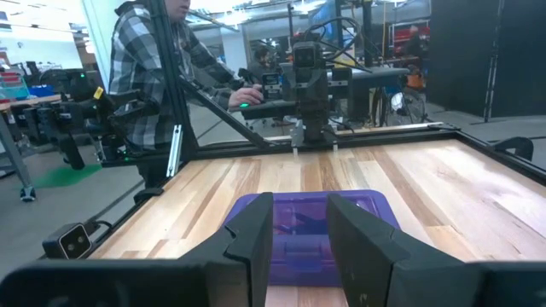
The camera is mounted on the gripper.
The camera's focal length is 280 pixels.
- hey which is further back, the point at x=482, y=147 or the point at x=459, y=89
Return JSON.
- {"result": "point at x=459, y=89"}
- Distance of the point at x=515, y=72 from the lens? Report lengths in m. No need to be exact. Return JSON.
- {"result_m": 3.4}
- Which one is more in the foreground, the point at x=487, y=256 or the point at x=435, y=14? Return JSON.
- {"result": "point at x=487, y=256"}
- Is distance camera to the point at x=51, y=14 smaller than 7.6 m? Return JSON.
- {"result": true}
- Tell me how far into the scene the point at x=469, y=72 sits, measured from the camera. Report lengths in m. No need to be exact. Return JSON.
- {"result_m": 3.8}
